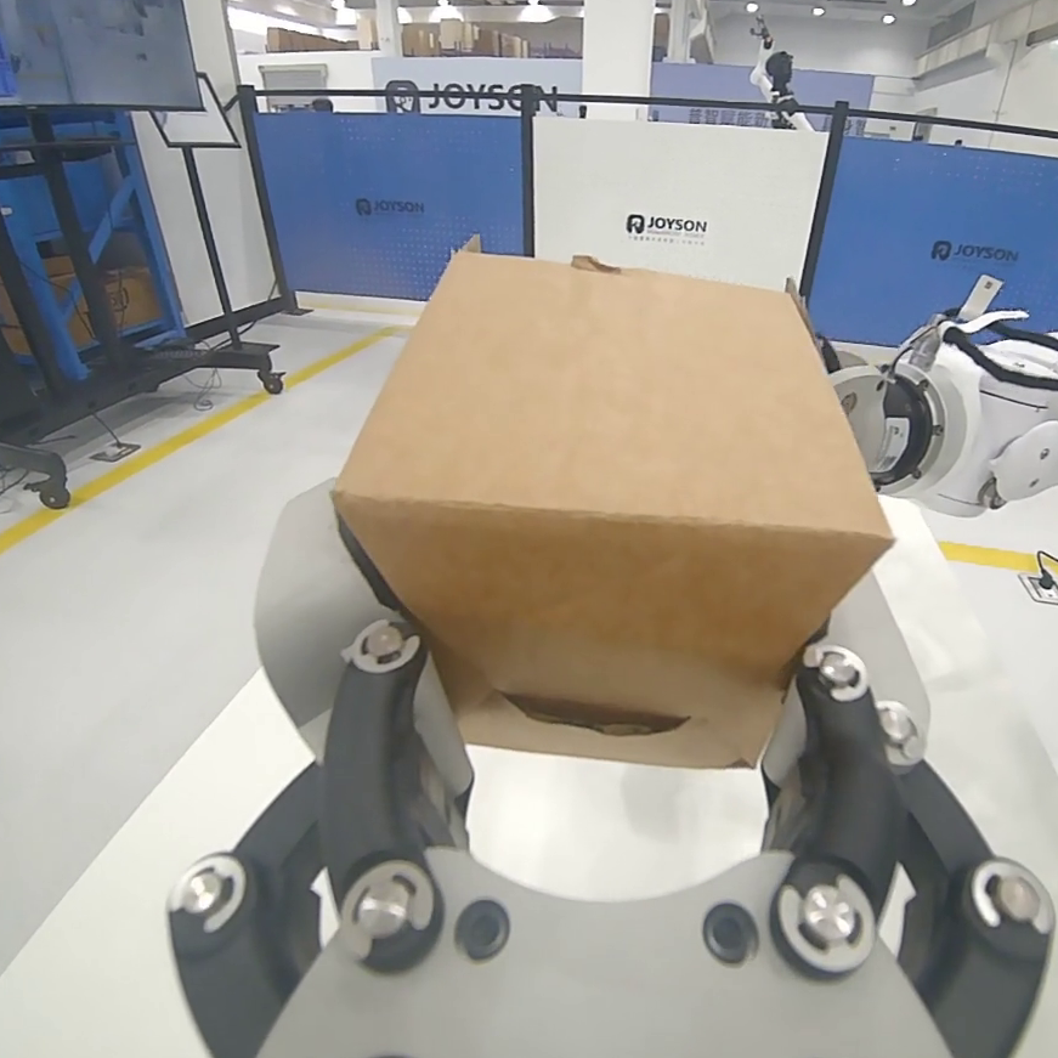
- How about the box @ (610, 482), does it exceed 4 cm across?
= Yes
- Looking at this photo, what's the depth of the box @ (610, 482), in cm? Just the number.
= 8.2
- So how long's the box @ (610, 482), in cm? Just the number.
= 10.7
